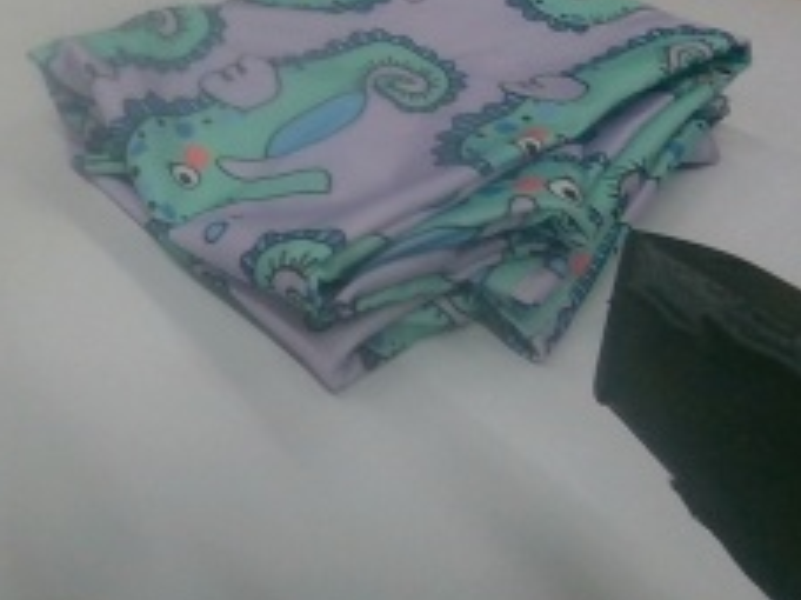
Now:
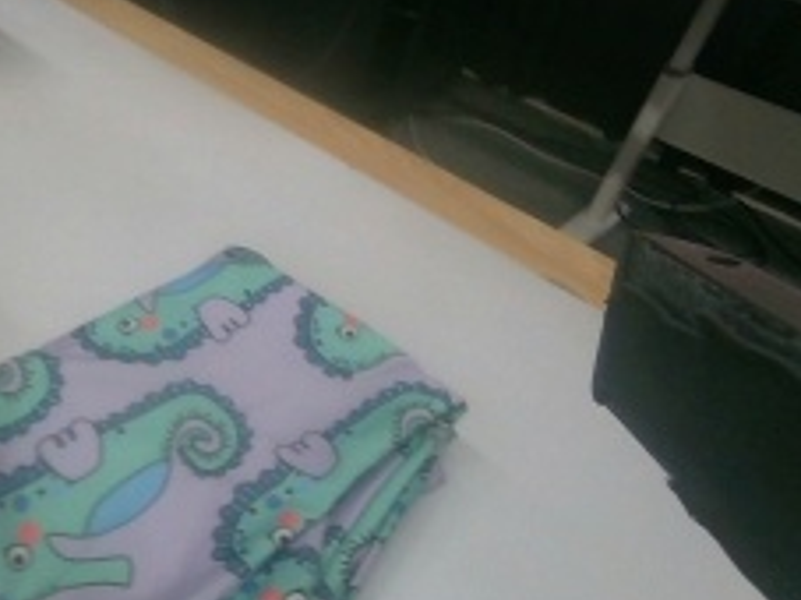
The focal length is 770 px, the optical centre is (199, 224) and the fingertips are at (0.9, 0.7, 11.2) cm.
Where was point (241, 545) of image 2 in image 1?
[473, 157]
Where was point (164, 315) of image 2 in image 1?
out of view
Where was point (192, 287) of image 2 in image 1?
out of view
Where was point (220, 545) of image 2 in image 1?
[444, 157]
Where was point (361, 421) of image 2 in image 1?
[611, 60]
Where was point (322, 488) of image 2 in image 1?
[573, 110]
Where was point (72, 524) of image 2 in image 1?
[247, 149]
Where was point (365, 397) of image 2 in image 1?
[609, 45]
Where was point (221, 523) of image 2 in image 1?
[440, 144]
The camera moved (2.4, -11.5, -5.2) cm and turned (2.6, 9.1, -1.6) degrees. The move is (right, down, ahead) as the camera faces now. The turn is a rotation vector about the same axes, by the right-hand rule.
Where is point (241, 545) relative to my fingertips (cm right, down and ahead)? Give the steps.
Match in image 1: (473, 157)
Lens distortion: small
Corrected for the turn = (473, 157) rotated by (-2.6, -9.1, 1.6) degrees = (342, 200)
Shift in y = 200 - 545 = -345 px
Pixels from centre = 200 - 224 = -24 px
Depth = (focal length * move down - pixels from centre * move ahead) / shift = (770 * (-11.5) - (-24) * (-5.2)) / (-345) = (-8855 - 124.8) / (-345) = -8979.8 / (-345) = 26.0 cm
Right of the camera = (x - centre x) * depth / focal length = (241 - 199) * 26.0 / 770 = 1.4 cm
Down from the camera = (y - centre y) * depth / focal length = (545 - 224) * 26.0 / 770 = 10.8 cm
From the fingertips = (right, down, depth) - fingertips = (1.4, 10.8, 26.0) - (0.9, 0.7, 11.2) = (0.5, 10.1, 14.8) cm
Between the fingers? no
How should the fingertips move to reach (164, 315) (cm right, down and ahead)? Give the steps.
Match in image 1: out of view, so can't triangulate
Depth by eye: about 33.7 cm
Right of the camera = (x - centre x) * depth / focal length = (164 - 199) * 33.7 / 770 = -1.5 cm
Down from the camera = (y - centre y) * depth / focal length = (315 - 224) * 33.7 / 770 = 4.0 cm
From the fingertips = (right, down, depth) - fingertips = (-1.5, 4.0, 33.7) - (0.9, 0.7, 11.2) = (-2.4, 3.3, 22.5) cm
Between the fingers? no
